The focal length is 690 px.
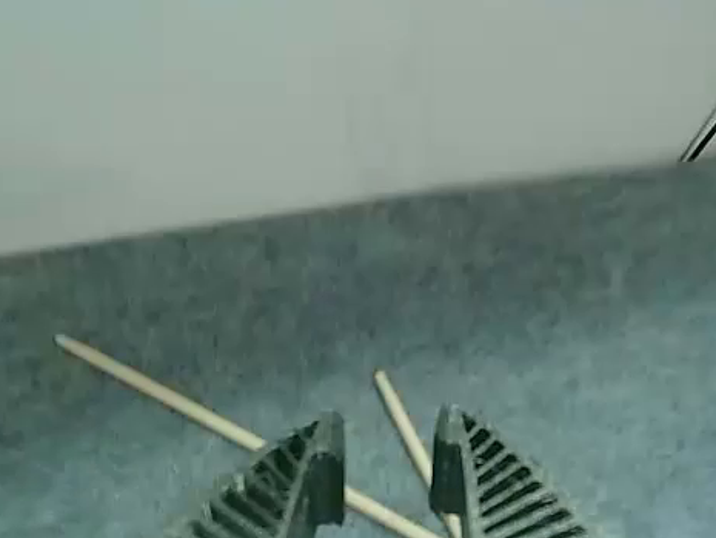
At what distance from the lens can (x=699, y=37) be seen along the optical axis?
1.127ft

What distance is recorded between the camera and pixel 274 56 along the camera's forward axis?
0.30 m

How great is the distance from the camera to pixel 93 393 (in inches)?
12.13

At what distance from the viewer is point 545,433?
31.2 cm

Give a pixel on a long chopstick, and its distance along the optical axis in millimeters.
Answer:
[184,401], 308 millimeters

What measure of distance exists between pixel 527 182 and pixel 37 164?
25.3 centimetres

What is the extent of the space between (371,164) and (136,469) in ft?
0.59

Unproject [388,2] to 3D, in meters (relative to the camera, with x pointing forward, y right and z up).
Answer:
(0.288, 0.013, 0.109)

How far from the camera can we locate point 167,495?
283mm

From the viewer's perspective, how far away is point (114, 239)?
35.9 cm

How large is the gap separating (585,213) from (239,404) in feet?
0.74

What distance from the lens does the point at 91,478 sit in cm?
28.5

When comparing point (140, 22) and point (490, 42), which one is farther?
point (490, 42)

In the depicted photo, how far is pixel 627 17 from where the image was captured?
0.32 m

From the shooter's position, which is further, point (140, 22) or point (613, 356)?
point (613, 356)

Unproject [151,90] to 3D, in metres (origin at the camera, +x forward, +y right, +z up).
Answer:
(0.296, -0.085, 0.074)

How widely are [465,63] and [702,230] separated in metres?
0.19
